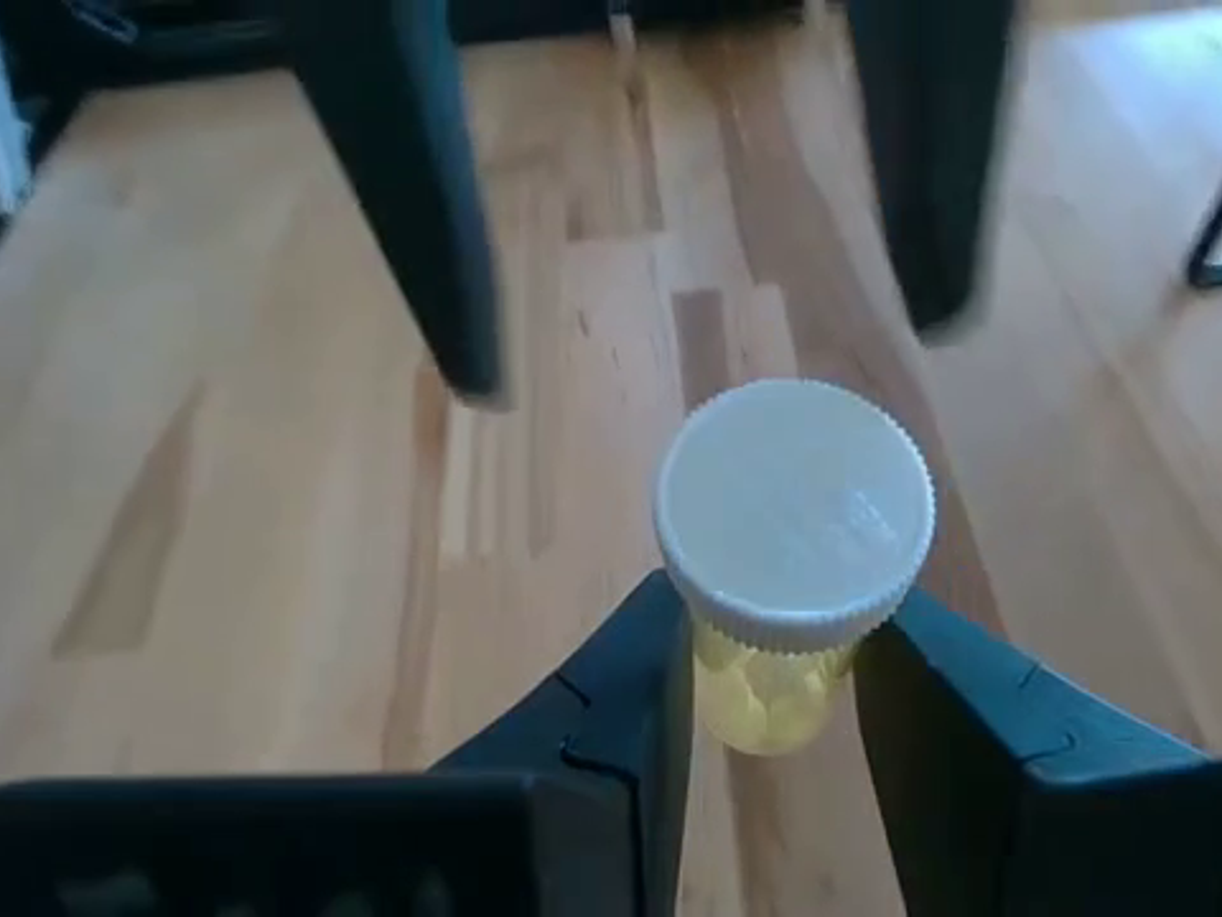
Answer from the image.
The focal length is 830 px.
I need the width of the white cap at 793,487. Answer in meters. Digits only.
0.024

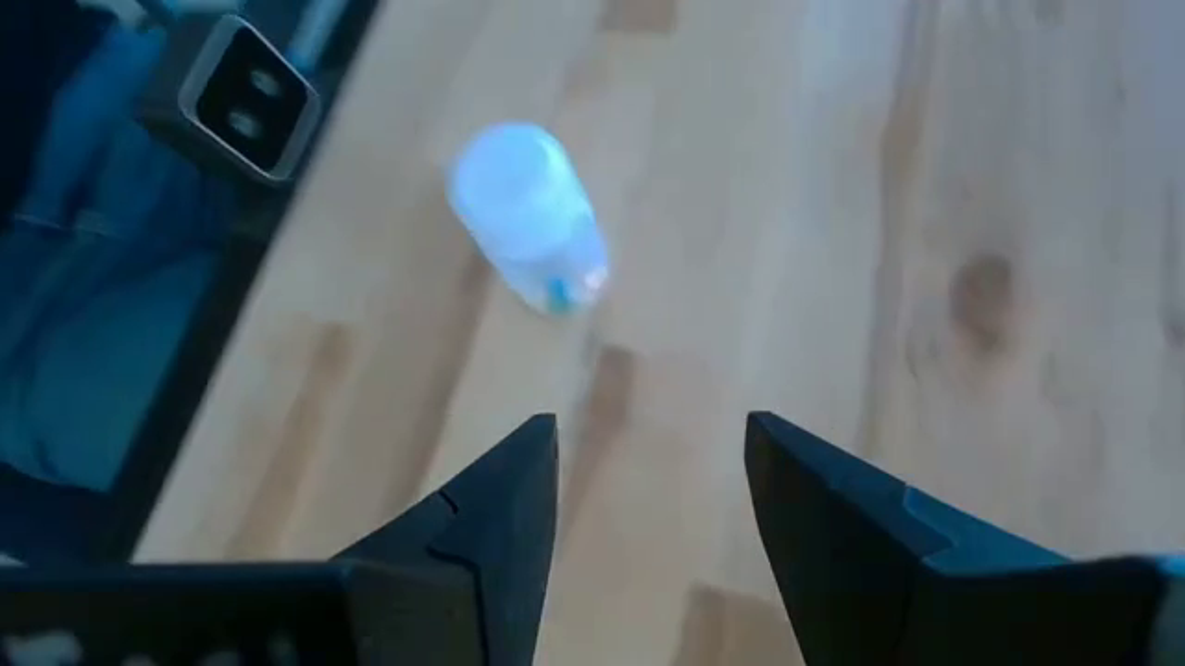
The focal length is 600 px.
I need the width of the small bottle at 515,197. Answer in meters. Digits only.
0.032

